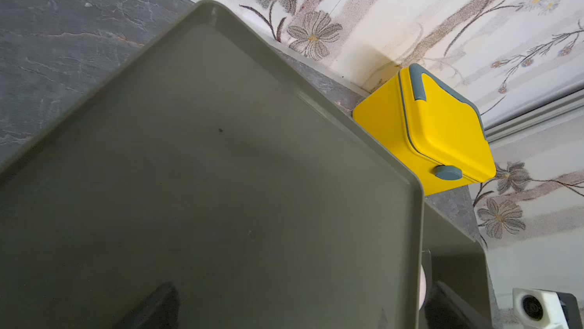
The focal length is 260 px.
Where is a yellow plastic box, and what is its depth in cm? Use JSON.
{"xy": [420, 118], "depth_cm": 39.4}
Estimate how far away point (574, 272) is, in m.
0.582
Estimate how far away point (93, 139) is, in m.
0.104
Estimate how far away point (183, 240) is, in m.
0.108
